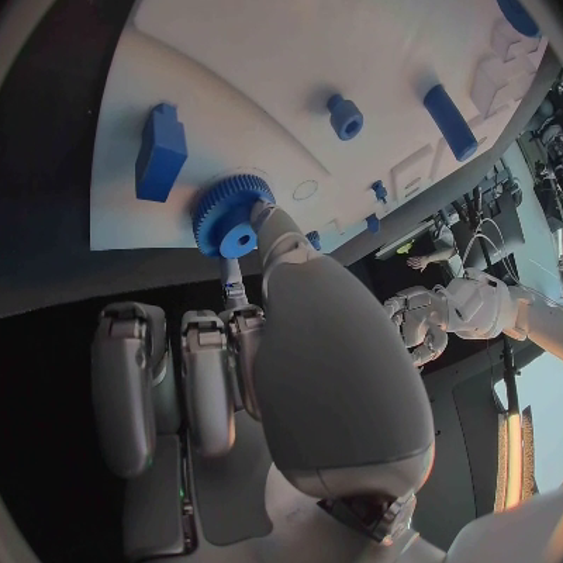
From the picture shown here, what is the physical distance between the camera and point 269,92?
6.1 centimetres

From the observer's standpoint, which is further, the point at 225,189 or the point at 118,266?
the point at 118,266

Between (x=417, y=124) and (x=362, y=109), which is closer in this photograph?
(x=362, y=109)

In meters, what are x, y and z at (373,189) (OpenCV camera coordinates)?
(0.105, -0.086, 0.195)

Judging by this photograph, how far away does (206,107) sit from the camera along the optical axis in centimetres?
6.4

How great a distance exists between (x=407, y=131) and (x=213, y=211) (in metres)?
0.154

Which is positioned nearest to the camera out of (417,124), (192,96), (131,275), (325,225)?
(192,96)

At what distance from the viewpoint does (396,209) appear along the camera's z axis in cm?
31.5

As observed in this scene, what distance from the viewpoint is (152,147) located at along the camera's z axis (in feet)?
0.154

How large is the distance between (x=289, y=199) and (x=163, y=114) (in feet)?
0.380

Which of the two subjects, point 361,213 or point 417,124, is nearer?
point 417,124

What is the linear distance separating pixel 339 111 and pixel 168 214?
10.9 centimetres

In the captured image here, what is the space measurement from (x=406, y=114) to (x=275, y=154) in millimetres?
93

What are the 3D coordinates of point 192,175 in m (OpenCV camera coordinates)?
(-0.049, -0.047, 0.093)

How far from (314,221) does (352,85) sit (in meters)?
0.155

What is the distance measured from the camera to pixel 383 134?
0.110m

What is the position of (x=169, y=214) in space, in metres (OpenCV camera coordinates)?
(-0.073, -0.036, 0.109)

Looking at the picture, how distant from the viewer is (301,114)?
77mm

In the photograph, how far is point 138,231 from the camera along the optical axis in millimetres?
106

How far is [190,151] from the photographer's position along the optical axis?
0.261ft

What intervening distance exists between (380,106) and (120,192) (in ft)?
0.481

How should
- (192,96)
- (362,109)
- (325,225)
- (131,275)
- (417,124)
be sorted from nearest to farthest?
1. (192,96)
2. (362,109)
3. (417,124)
4. (131,275)
5. (325,225)

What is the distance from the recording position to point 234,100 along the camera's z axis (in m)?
0.066
